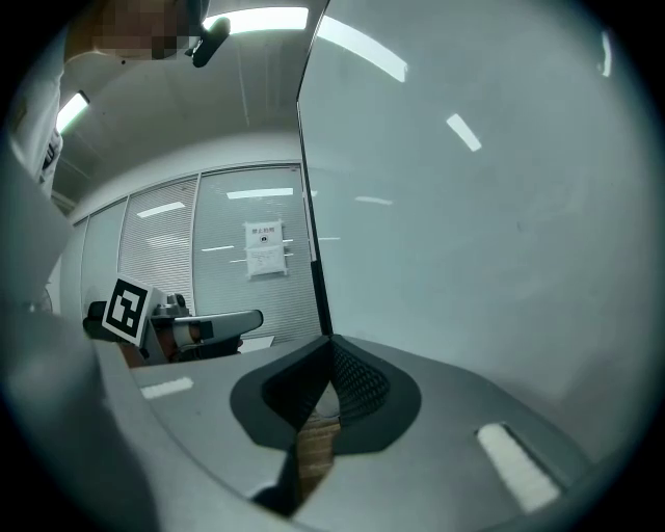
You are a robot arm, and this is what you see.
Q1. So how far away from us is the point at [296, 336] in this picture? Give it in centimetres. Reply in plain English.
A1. The point at [296, 336] lies at roughly 119.1 centimetres from the camera.

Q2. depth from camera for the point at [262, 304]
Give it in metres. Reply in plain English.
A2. Seen from the camera, the point at [262, 304] lies at a depth of 1.167 metres.

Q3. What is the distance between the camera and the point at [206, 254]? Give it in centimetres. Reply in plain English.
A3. The point at [206, 254] has a depth from the camera of 111.2 centimetres.

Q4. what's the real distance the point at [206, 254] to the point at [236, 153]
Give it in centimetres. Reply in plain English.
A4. The distance of the point at [206, 254] from the point at [236, 153] is about 109.3 centimetres.

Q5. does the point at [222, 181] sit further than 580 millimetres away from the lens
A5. Yep

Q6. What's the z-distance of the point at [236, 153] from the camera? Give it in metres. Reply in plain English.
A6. Seen from the camera, the point at [236, 153] lies at a depth of 1.298 metres.

